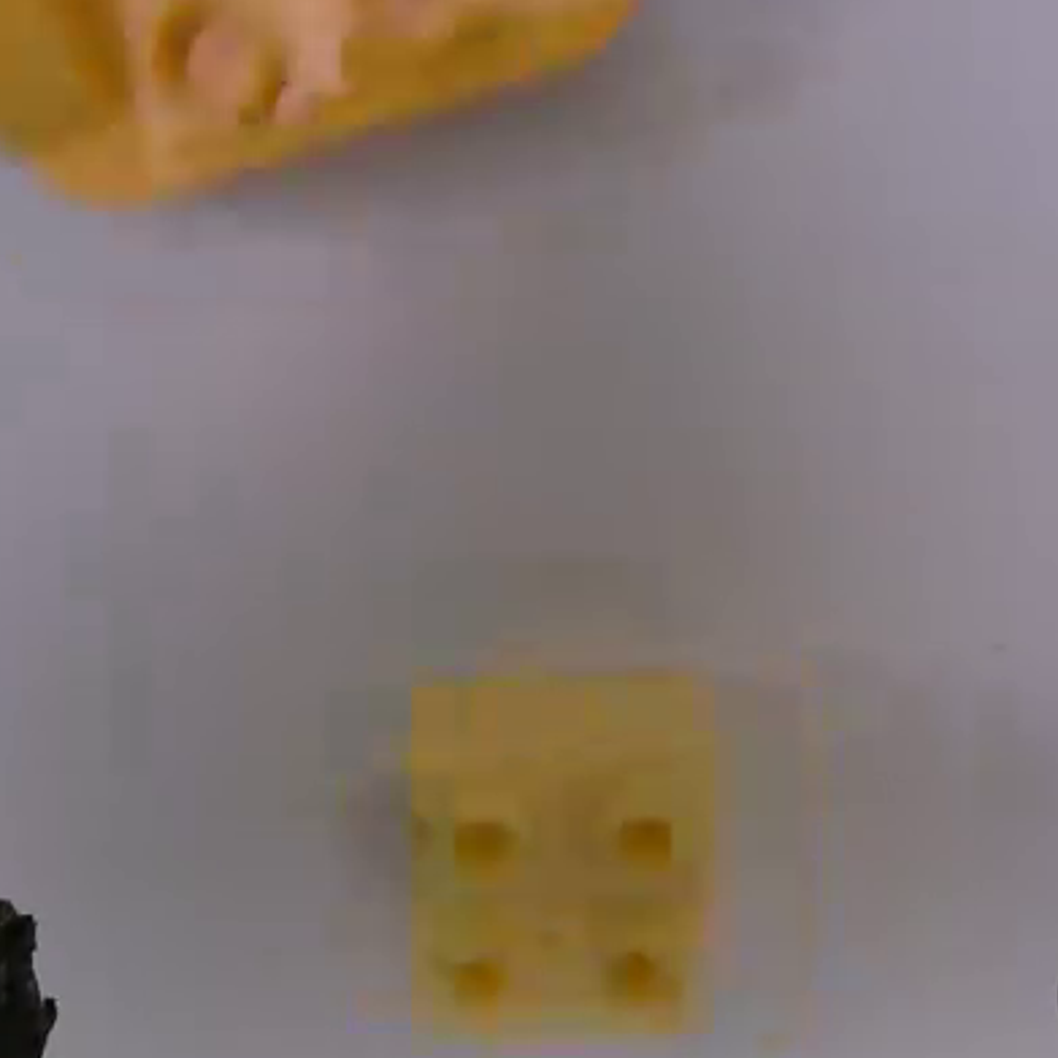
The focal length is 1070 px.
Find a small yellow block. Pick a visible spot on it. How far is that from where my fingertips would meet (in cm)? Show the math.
Where the fingertips would meet: at (552, 959), depth ~ 9.5 cm
Small yellow block: at (561, 856), depth ~ 10.4 cm
Ahead = object depth - fingertip depth = 10.4 - 9.5 = 0.9 cm
Right of the fingertips ~ 0.1 cm
Down from the fingertips ~ -0.7 cm
Straight-line distance = sqrt(ahead**2 + right**2 + down**2) = sqrt(0.9**2 + 0.1**2 + (-0.7)**2) = 1.1 cm
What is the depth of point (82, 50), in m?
0.075
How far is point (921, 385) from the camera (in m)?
0.108
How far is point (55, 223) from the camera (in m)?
0.100
